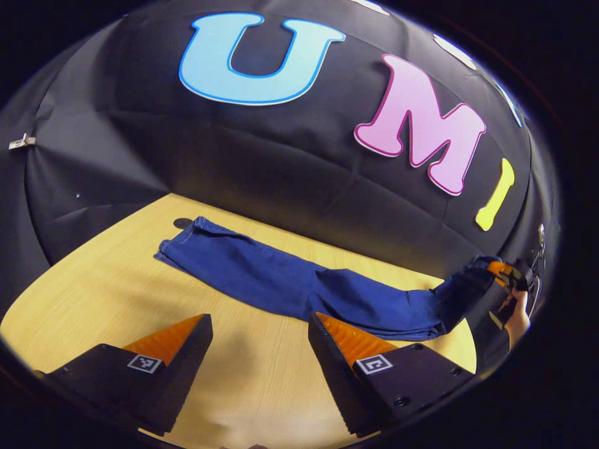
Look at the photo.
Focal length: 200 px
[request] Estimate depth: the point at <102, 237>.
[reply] 25.5 centimetres.
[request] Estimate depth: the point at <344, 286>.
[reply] 37.5 centimetres.
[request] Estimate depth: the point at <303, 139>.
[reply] 35.9 centimetres.
